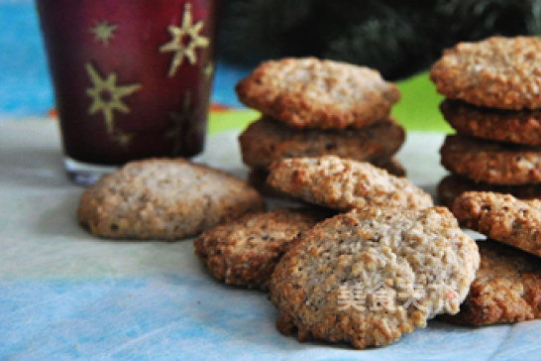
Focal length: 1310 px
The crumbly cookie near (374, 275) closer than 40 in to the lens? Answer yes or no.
yes
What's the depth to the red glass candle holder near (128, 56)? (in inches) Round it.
roughly 19 in
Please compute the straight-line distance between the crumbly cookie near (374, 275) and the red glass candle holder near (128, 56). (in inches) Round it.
roughly 6 in
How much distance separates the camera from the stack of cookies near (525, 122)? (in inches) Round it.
roughly 18 in
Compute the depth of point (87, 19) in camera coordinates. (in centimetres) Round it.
roughly 48 cm
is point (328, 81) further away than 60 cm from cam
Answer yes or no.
no
